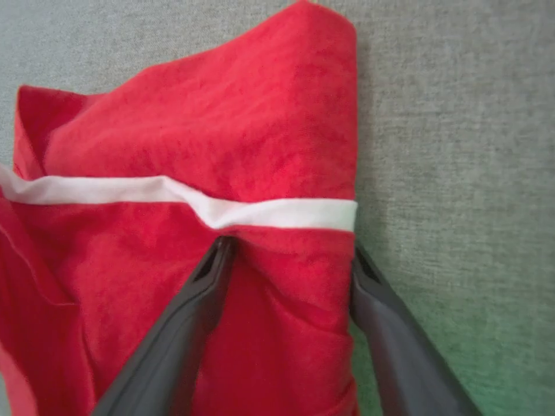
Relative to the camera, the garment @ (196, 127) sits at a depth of 103 millimeters.
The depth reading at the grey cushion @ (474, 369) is 79 millimeters.
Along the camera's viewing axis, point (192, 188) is 106 millimeters out.
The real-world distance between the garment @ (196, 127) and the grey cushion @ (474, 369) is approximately 117 millimeters.
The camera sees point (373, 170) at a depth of 96 millimeters.
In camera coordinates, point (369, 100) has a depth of 99 millimeters.
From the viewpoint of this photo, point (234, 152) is 96 millimeters away.
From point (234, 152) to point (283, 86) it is 26 millimeters.
